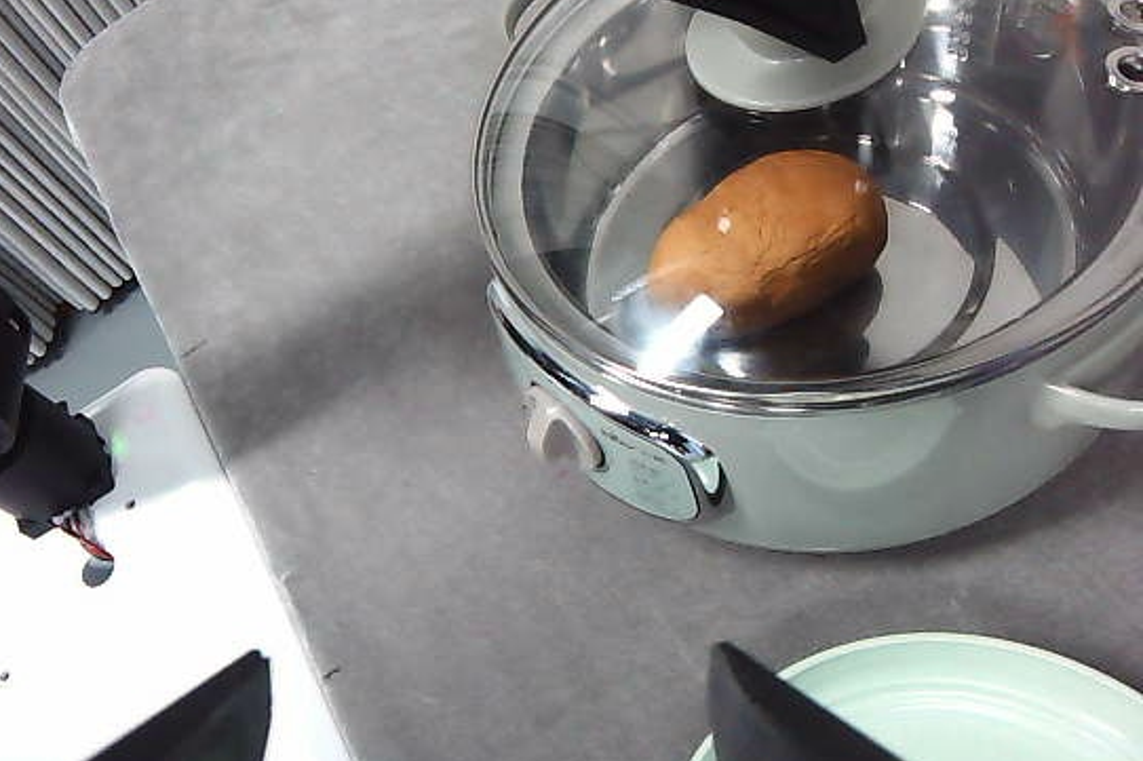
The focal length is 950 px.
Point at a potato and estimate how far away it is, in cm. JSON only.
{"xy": [770, 237], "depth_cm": 34.7}
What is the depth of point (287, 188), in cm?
58.3
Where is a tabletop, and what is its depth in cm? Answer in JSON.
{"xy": [342, 372], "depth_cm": 50.9}
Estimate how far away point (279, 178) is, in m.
0.59
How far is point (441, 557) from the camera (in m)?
0.44
